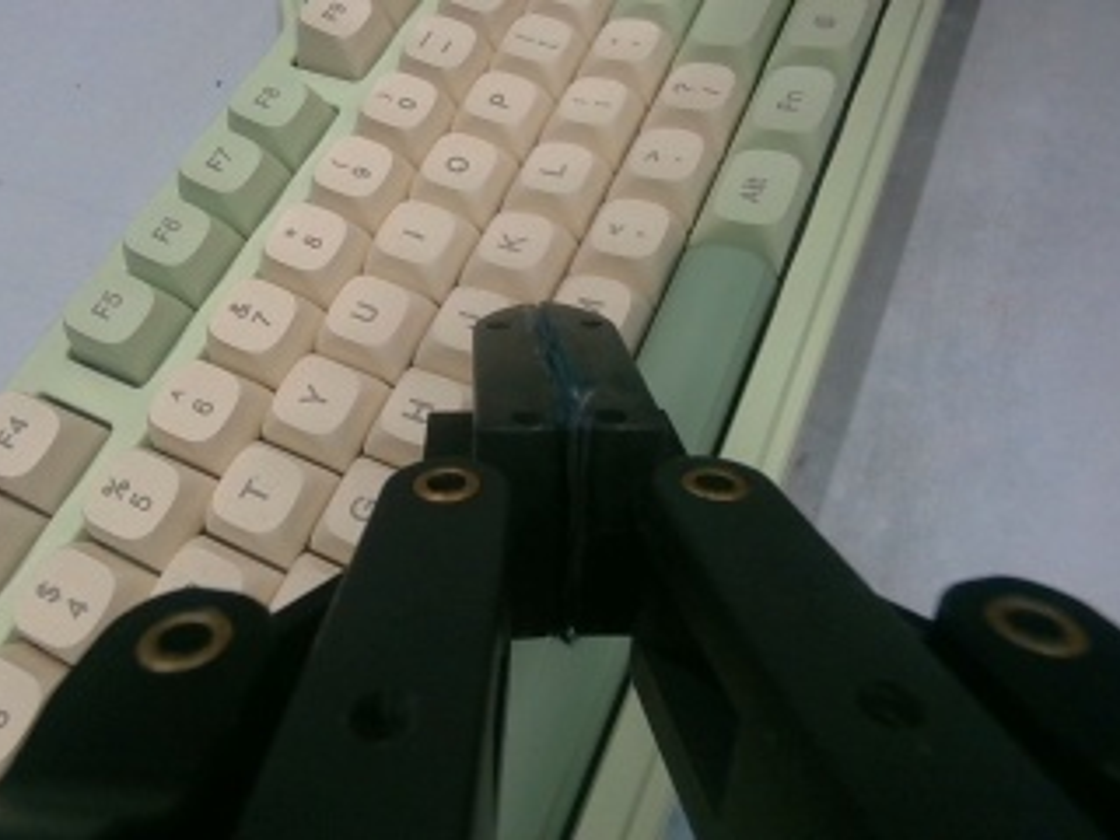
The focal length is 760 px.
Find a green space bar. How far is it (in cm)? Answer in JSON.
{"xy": [701, 316], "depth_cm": 13.0}
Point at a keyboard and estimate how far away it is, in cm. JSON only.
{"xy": [281, 316], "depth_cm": 13.9}
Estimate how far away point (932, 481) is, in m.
0.138
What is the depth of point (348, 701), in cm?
5.2
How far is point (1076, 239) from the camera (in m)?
0.155
